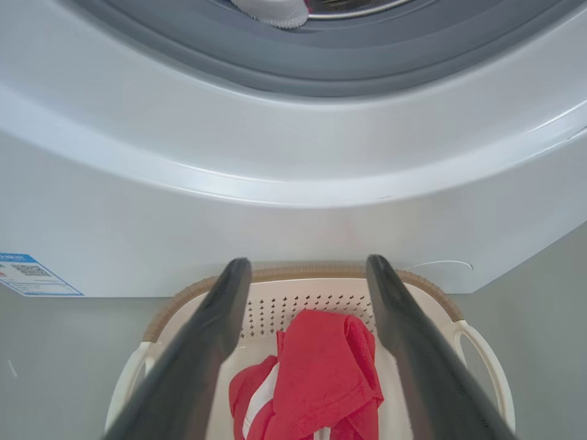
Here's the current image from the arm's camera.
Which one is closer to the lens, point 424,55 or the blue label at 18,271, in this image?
Point 424,55
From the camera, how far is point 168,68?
17.9 cm
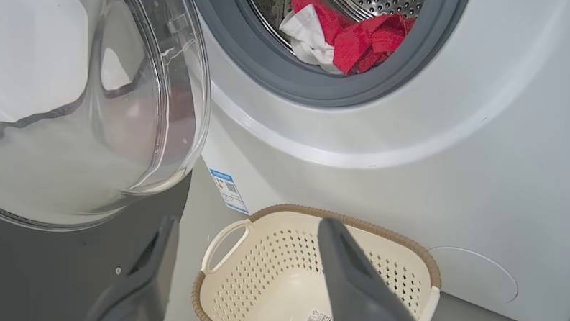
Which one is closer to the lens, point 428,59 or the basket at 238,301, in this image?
Point 428,59
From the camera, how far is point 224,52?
50.1 cm
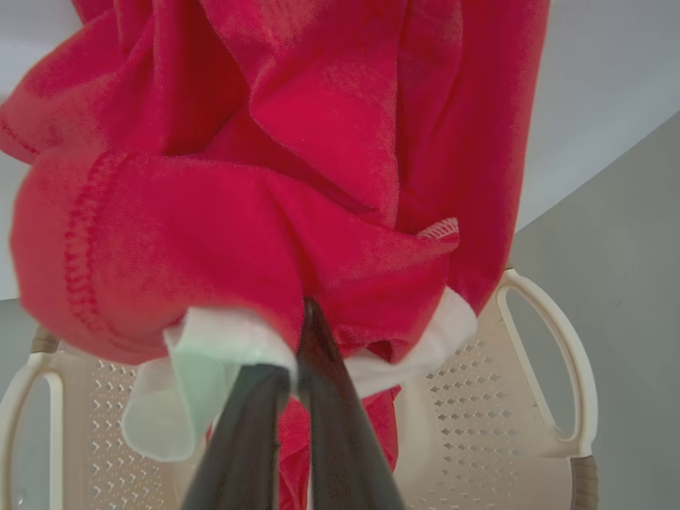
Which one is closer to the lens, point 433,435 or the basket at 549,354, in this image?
Point 433,435
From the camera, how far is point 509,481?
21.7 cm
